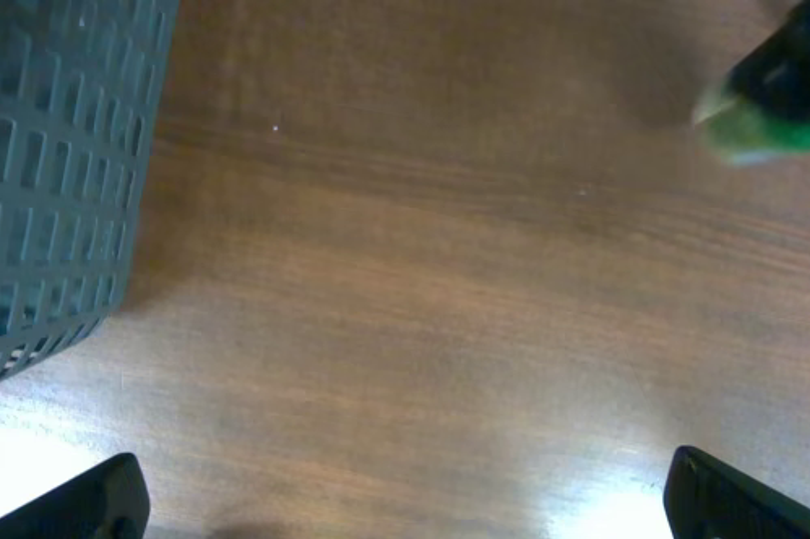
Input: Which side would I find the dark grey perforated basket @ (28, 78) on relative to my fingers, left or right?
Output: left
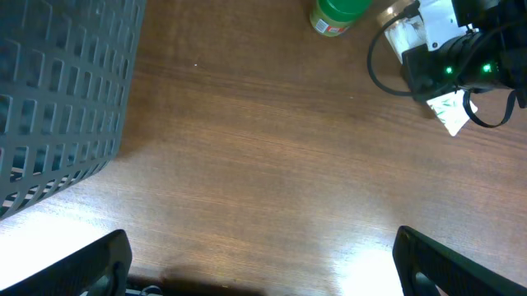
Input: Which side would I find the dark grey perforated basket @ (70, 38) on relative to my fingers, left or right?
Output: left
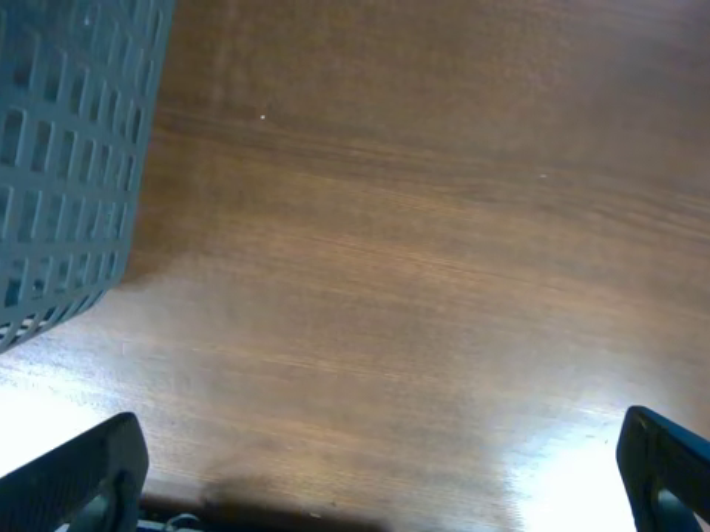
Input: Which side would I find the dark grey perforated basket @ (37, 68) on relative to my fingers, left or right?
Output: left
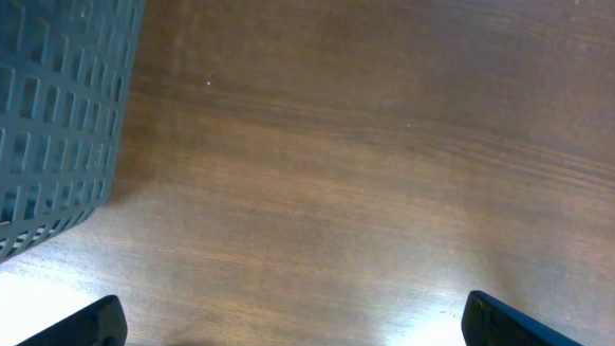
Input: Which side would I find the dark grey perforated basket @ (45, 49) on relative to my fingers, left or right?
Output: left
